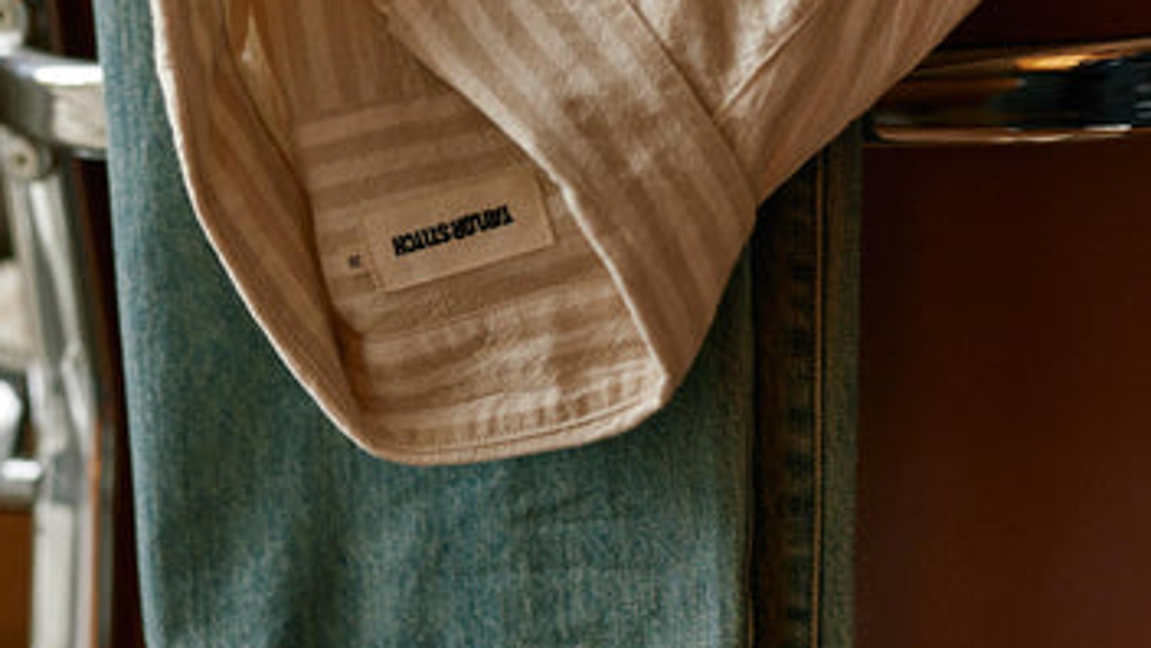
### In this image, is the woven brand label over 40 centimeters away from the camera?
yes

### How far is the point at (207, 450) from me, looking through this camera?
approx. 93.9 centimeters

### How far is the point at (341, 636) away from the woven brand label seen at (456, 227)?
approx. 14.4 centimeters

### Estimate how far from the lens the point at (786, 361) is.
approx. 91.8 centimeters

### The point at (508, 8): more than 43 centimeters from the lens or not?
yes

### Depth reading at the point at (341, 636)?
approx. 95.2 centimeters

